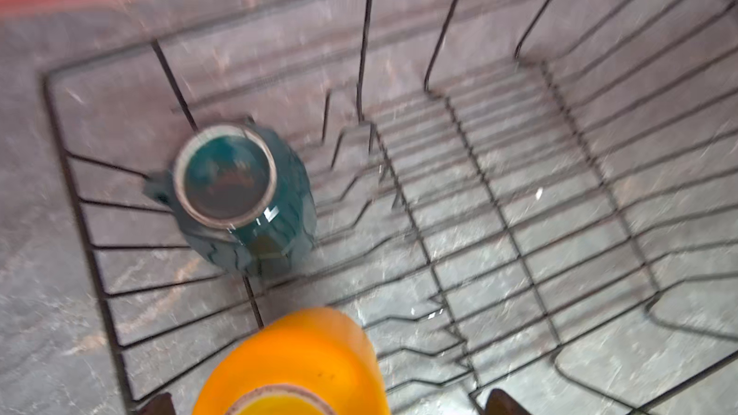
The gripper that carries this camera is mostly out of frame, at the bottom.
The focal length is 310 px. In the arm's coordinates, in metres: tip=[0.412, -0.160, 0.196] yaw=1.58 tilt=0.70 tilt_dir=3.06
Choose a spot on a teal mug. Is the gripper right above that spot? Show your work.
Teal mug: at (238, 195)
Spot straight below the gripper: (326, 394)
Error right in the picture ≈ -0.039 m
Error up in the picture ≈ 0.075 m
Picture right, in the arm's axes = (cos(yaw), sin(yaw)) = (cos(1.58), sin(1.58)) = (-0.009, 1.000)
Picture up, in the arm's axes = (-sin(yaw), cos(yaw)) = (-1.000, -0.009)
Move = error right · picture right + error up · picture up = -0.039 · (-0.009, 1.000) + 0.075 · (-1.000, -0.009) = (-0.075, -0.040) m
Goal = tip + move = (0.412, -0.160) + (-0.075, -0.040) = (0.337, -0.200) m
Length of the move = √((-0.075)² + (-0.040)²) = 0.085 m
Lined up (within 0.02 m)? 0.085 ≥ 0.02, so no
